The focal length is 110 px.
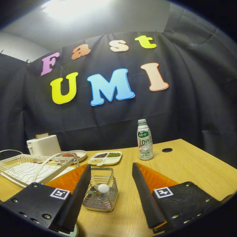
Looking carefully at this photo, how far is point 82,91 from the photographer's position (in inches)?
31.18

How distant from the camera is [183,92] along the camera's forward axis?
698 millimetres

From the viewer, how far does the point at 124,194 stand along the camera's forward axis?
0.211 metres

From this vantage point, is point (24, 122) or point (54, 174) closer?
point (54, 174)

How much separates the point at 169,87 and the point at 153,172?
786 millimetres

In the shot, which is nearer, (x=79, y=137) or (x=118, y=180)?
(x=118, y=180)

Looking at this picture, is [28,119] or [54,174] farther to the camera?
[28,119]

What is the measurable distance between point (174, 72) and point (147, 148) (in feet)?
2.378

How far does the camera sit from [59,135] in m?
0.798

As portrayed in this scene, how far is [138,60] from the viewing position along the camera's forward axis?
76.3 cm

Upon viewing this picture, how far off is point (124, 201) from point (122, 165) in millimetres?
215

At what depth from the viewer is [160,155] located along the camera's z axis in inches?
16.90

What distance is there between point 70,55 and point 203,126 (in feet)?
4.453

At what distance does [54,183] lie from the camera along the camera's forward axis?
0.248ft

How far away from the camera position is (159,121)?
73.0cm

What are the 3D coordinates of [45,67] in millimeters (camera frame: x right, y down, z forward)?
(-766, -644, 831)

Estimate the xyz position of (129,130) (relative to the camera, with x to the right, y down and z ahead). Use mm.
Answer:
(77, 95, 760)
